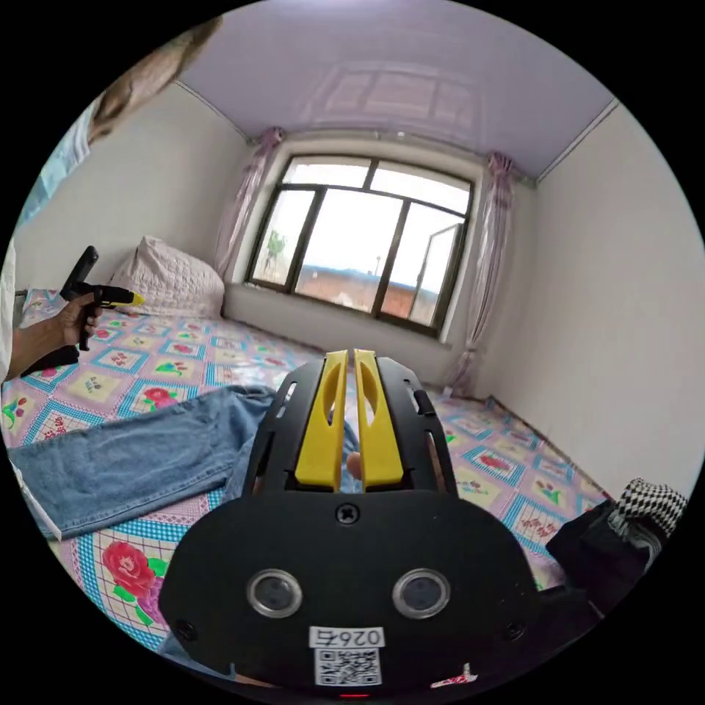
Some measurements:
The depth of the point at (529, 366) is one hundred sixteen centimetres.
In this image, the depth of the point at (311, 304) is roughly one hundred sixty-eight centimetres.
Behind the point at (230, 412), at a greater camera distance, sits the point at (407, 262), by one hundred twenty-one centimetres.
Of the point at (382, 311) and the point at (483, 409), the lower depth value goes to the point at (483, 409).
